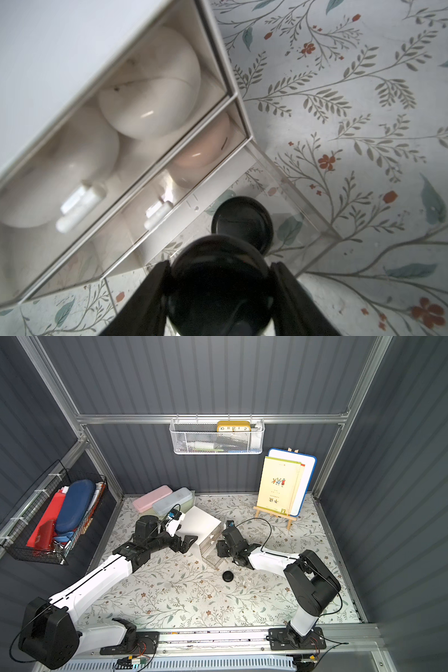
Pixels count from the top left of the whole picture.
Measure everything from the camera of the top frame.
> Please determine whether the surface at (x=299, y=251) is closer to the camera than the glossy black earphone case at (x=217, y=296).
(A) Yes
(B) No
B
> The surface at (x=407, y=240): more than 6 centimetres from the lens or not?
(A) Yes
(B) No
A
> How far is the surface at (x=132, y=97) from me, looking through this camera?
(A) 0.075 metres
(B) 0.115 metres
A
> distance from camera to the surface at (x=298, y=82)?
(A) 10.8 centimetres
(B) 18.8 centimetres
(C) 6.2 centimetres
B
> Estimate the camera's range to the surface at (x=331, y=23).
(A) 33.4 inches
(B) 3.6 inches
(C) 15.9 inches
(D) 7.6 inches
D
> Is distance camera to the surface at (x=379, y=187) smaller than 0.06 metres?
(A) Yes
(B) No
B
